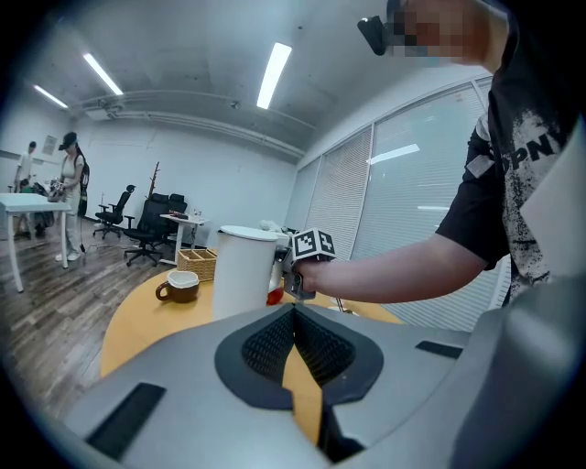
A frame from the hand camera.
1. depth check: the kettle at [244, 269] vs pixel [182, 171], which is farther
pixel [182, 171]
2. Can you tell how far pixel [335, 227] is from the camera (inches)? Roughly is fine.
62 inches
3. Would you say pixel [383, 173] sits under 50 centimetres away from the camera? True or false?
false
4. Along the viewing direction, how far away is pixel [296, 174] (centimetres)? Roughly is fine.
331 centimetres
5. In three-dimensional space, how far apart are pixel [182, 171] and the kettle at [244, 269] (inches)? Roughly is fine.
146 inches
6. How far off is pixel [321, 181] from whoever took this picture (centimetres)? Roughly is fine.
209 centimetres
